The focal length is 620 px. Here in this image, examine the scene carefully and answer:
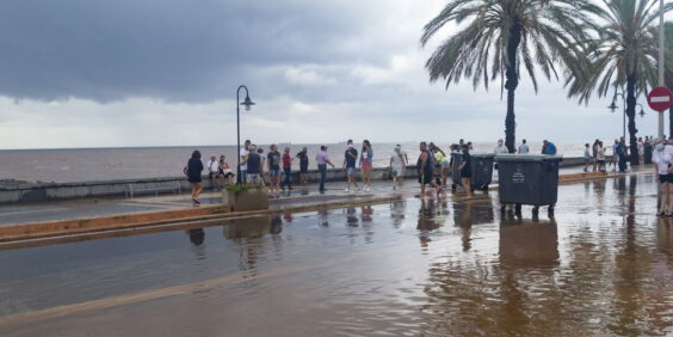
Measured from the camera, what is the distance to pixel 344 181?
28470mm

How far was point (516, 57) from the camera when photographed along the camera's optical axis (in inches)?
1071

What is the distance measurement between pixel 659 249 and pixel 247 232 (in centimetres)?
741

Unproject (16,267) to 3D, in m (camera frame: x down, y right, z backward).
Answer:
(1.44, -4.68, -9.38)

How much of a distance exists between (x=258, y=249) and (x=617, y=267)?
5.43m

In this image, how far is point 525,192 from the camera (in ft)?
46.6

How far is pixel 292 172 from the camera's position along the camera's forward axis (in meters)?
26.7

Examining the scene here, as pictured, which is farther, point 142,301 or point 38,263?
point 38,263

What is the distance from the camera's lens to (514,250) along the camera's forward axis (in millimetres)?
9242

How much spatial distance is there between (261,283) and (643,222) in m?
8.41

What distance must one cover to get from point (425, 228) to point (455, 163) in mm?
10743

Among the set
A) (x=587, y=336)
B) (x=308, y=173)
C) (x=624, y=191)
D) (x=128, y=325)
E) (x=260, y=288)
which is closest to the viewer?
(x=587, y=336)

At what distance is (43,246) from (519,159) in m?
10.1

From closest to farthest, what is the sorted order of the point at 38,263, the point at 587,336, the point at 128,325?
the point at 587,336
the point at 128,325
the point at 38,263

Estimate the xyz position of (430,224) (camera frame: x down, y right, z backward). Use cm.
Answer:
(116, 196, -1271)

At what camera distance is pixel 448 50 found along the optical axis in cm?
2617

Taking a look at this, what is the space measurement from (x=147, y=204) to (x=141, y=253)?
792cm

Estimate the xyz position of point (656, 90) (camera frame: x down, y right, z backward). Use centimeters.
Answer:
(-208, 854, -1583)

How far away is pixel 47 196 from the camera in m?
20.7

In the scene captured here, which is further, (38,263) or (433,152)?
(433,152)

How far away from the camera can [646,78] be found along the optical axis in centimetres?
3450

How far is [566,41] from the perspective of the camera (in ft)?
83.9

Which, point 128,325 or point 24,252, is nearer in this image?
point 128,325
